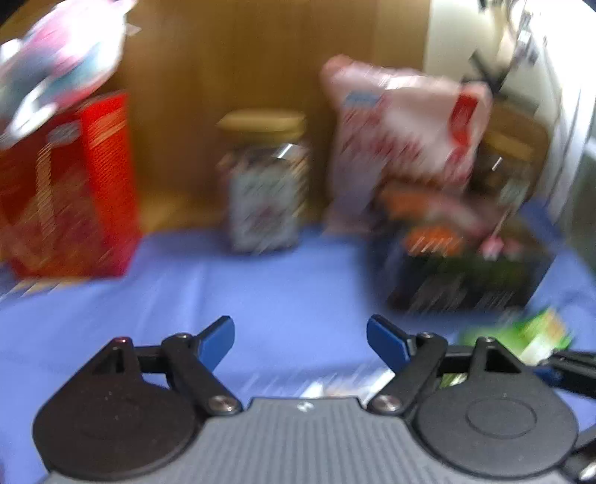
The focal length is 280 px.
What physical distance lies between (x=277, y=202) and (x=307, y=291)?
0.324 feet

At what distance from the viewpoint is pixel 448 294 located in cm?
24.5

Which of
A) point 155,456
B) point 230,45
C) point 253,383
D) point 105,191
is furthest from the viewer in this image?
point 230,45

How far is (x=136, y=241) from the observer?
314 millimetres

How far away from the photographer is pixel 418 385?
66mm

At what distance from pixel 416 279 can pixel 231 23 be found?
0.347m

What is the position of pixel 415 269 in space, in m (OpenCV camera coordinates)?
(0.096, 0.012, 0.227)

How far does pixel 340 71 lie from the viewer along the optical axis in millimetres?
276

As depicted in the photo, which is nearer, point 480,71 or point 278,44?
point 278,44

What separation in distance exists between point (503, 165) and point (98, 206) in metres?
0.507

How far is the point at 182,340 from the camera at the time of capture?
90 millimetres

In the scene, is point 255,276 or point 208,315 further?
point 255,276

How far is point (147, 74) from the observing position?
246 millimetres

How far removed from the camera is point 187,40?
9.18 inches

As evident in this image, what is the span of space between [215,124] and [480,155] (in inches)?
14.87

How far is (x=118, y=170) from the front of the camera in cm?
24.8

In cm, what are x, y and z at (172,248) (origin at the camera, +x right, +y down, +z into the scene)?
(-16.4, -0.9, 31.7)

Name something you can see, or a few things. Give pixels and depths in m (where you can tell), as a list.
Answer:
- jar [266, 186]: 0.277 m
- red box [71, 194]: 0.195 m
- wooden panel [231, 56]: 0.261 m
- dark box [466, 279]: 0.234 m
- big pink bag [402, 149]: 0.299 m
- plush toy [56, 71]
